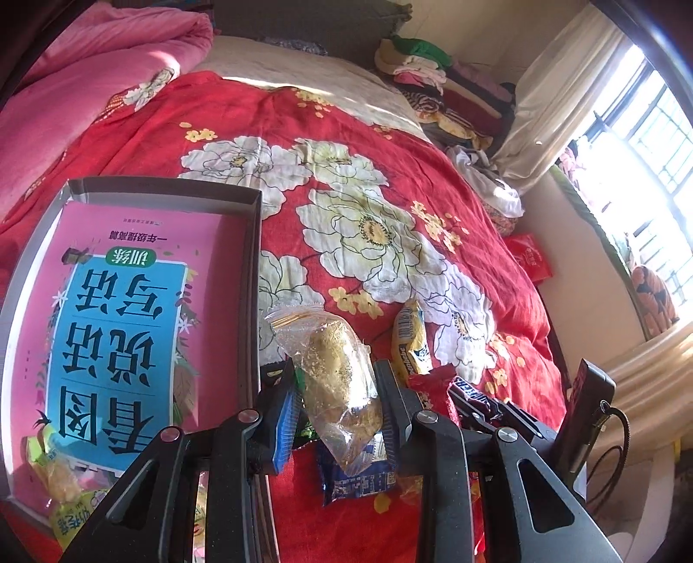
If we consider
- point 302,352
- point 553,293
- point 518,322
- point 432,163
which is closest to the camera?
point 302,352

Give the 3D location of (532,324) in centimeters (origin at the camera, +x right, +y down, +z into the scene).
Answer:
(30.0, 4.3, 33.9)

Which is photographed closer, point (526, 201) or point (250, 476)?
point (250, 476)

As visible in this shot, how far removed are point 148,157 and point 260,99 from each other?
0.31m

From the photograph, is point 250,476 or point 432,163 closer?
point 250,476

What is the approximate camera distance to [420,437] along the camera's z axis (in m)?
0.07

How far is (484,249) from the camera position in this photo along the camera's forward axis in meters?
0.39

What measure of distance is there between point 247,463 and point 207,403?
0.387ft

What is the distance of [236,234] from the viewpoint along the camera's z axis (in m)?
0.22

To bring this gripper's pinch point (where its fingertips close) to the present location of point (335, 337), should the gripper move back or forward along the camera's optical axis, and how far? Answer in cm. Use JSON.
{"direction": "back", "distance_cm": 2.4}

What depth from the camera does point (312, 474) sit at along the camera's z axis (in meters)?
0.16

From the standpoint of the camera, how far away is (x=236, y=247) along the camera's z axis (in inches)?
8.64

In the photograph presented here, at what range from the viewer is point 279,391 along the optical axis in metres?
0.09

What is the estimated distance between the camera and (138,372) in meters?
0.14

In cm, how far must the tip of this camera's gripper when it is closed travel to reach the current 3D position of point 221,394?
9.2

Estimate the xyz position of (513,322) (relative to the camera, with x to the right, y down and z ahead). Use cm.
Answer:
(24.9, 3.8, 32.9)

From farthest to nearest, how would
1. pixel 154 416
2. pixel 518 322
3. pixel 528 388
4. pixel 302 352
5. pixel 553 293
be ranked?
pixel 553 293, pixel 518 322, pixel 528 388, pixel 154 416, pixel 302 352

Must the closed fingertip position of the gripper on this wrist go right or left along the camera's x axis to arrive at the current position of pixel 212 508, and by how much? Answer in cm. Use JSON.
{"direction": "left", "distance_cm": 2.8}

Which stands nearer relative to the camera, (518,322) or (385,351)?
(385,351)

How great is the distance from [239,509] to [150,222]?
0.799 ft

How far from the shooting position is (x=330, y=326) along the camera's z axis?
110mm

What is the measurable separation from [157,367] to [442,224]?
40.1cm

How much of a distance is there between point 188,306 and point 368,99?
34.24 inches

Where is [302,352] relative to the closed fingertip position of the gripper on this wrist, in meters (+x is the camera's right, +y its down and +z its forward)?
(-0.015, -0.013, -0.030)

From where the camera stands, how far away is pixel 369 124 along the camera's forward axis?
0.52 m

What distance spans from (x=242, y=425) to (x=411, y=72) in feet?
5.58

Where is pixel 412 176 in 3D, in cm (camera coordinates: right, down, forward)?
(12.8, -21.6, 43.6)
